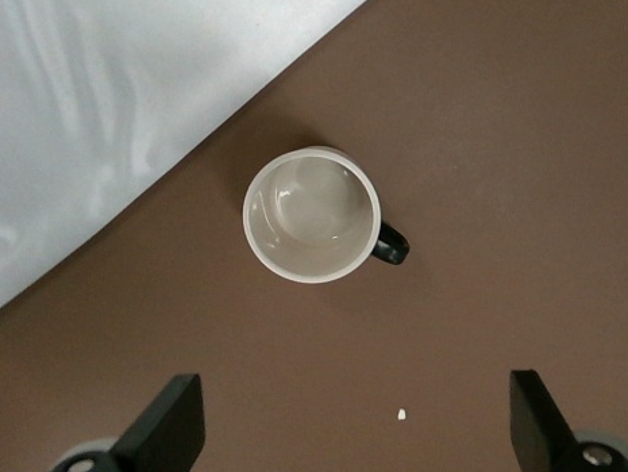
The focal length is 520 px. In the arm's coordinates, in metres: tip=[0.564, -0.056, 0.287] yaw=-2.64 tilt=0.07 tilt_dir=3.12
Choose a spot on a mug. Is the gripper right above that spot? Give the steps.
Mug: pixel (312, 221)
Where the gripper would land: (356, 208)
Offset right in the image: about -0.038 m
Offset up in the image: about -0.010 m
Image right, in the arm's axes = (cos(yaw), sin(yaw)) = (cos(-2.64), sin(-2.64)) = (-0.877, -0.481)
Image up, in the arm's axes = (-sin(yaw), cos(yaw)) = (0.481, -0.877)
Move = offset right * image right + offset up * image up = -0.038 * (-0.877, -0.481) + (-0.010) * (0.481, -0.877) = (0.029, 0.027) m
New position = tip + move = (0.564, -0.056) + (0.029, 0.027) = (0.593, -0.029) m
Length of the move = sqrt(0.029^2 + 0.027^2) = 0.040 m
Lined up (within 0.02 m)? 0.040 >= 0.02, so no
